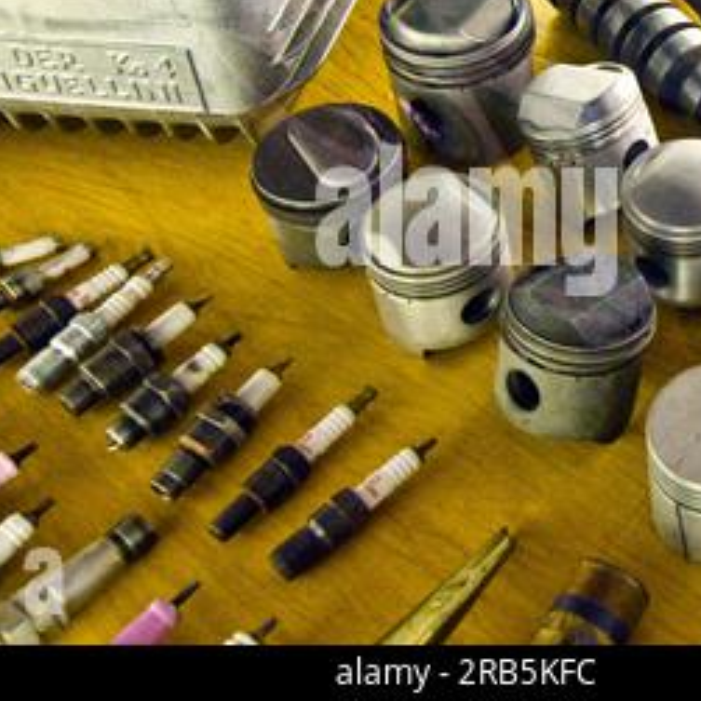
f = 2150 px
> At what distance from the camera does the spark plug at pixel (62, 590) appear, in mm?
816
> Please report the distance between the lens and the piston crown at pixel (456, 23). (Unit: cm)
89.7
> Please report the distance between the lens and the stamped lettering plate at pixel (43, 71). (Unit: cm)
93.1
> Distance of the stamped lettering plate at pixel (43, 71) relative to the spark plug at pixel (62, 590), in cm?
23.8
